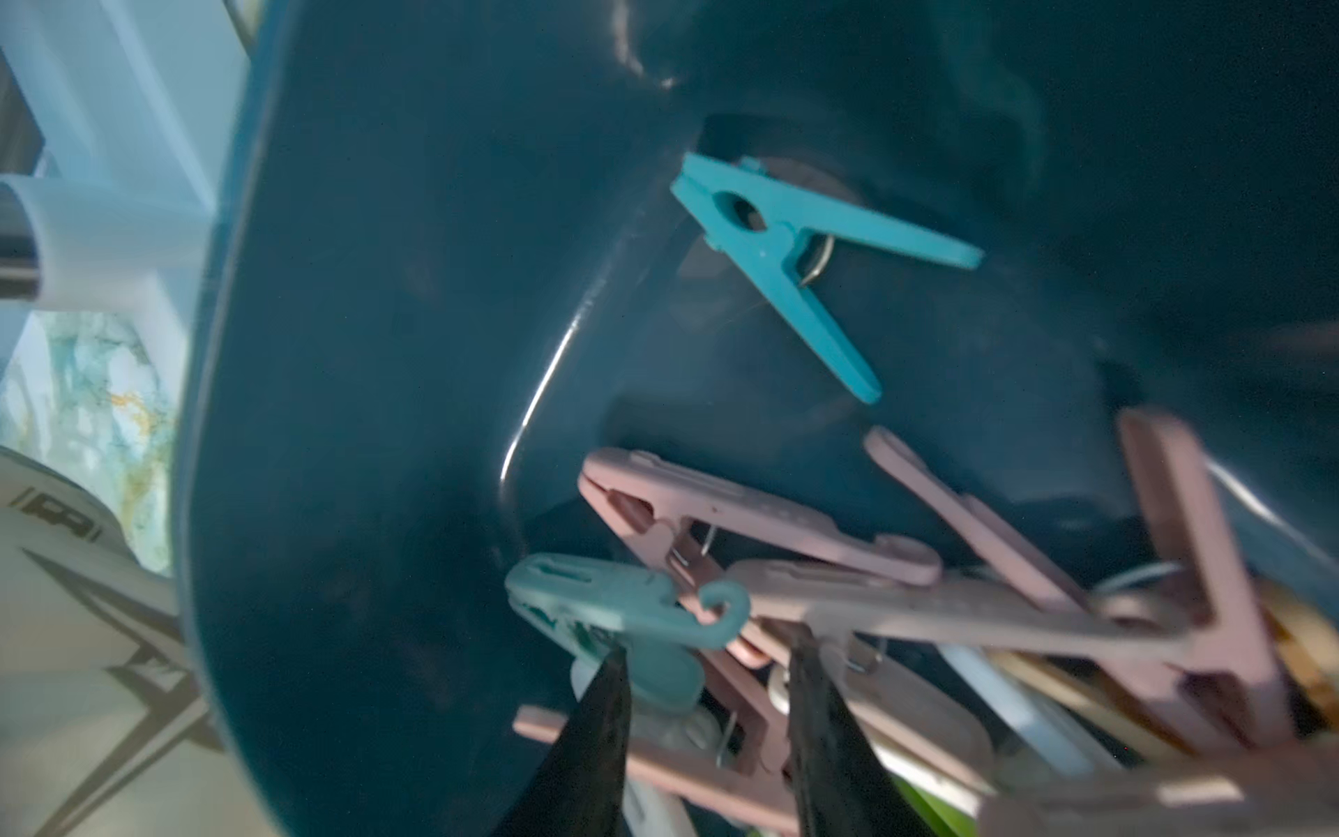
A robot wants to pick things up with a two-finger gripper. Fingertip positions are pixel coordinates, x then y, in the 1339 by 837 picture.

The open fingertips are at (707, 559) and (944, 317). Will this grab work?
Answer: No

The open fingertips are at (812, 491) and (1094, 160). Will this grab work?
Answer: No

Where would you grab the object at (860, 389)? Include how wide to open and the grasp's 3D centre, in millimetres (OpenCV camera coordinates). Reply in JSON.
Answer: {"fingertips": [[733, 355], [889, 121]], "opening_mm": 46, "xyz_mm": [20, -28, 88]}

